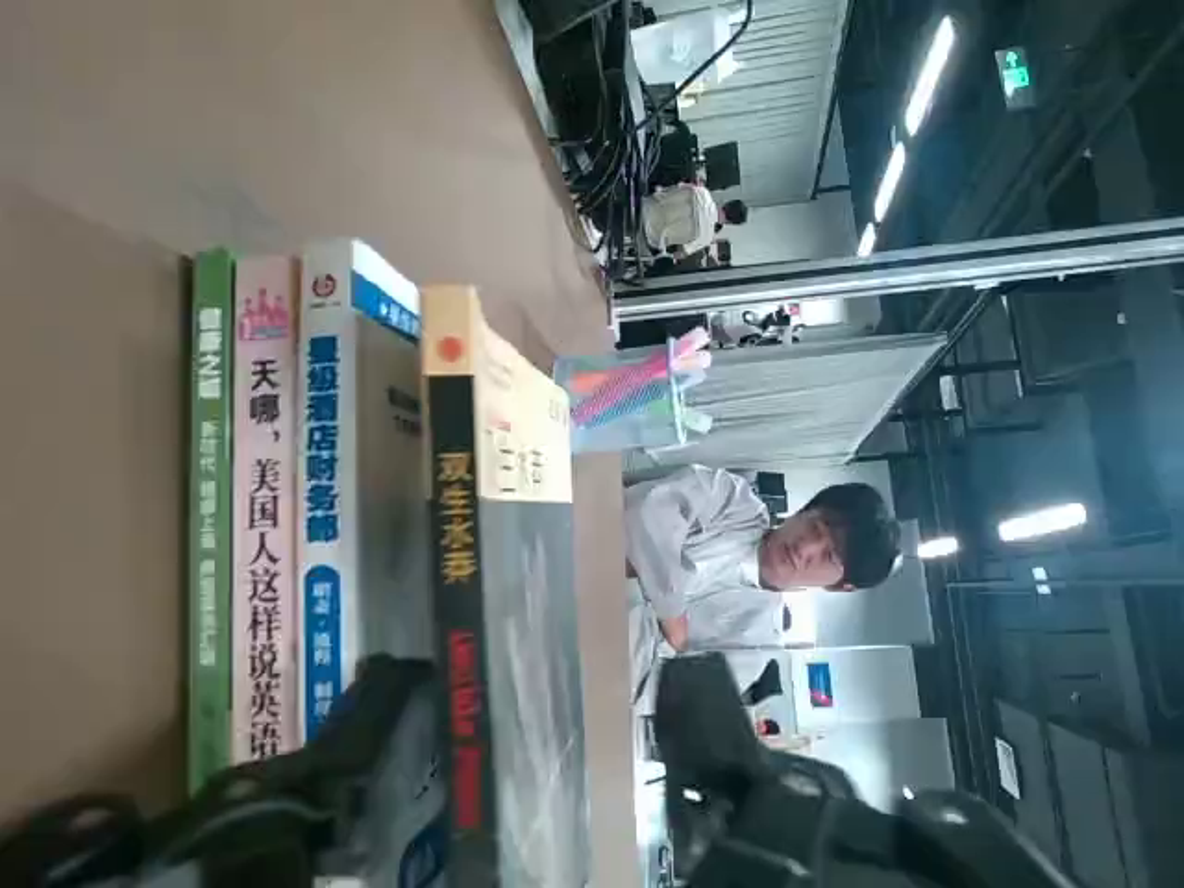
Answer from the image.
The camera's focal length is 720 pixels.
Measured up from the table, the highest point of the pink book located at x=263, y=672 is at 28 millimeters.
